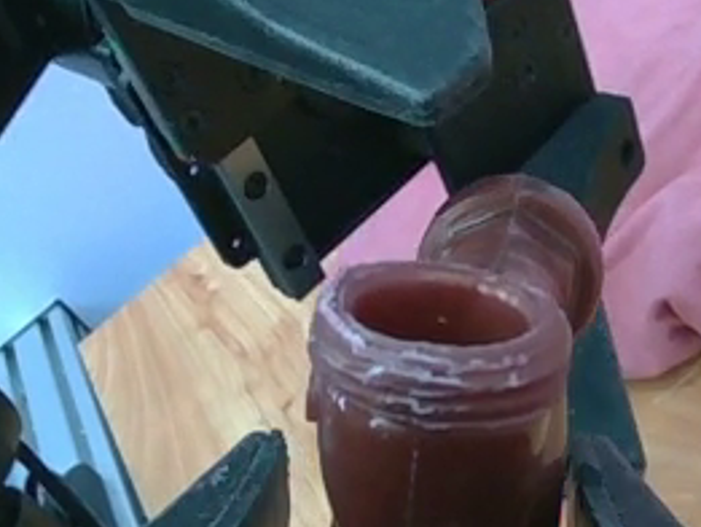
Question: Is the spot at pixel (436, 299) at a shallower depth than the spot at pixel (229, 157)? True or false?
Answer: True

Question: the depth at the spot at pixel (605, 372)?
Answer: Roughly 215 millimeters

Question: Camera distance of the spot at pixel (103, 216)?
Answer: Roughly 805 millimeters

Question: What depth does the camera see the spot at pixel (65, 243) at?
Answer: Roughly 805 millimeters

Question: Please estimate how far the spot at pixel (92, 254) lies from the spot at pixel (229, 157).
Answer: Roughly 610 millimeters

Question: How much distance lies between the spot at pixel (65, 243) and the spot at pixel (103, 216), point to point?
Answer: Roughly 31 millimeters

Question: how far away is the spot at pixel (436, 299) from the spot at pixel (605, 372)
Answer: Roughly 102 millimeters

